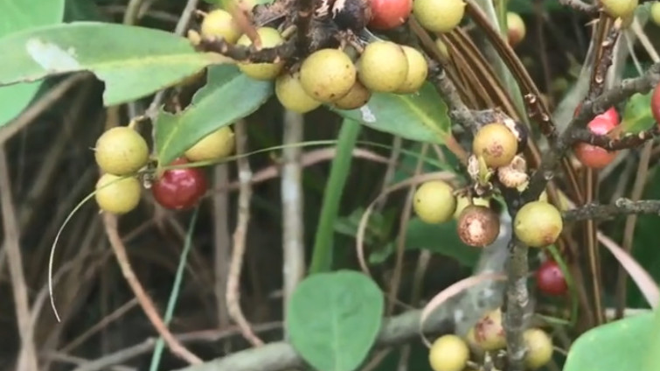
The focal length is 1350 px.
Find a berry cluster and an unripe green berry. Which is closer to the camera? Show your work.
Berry cluster: pixel (163, 180), depth ≈ 21.7 cm
Unripe green berry: pixel (328, 75), depth ≈ 16.7 cm
Depths: 16.7 < 21.7
Closer: unripe green berry
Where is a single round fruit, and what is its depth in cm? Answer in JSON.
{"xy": [596, 151], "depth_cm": 20.2}
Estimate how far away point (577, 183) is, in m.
0.22
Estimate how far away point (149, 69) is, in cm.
17.0
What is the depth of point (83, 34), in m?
0.17
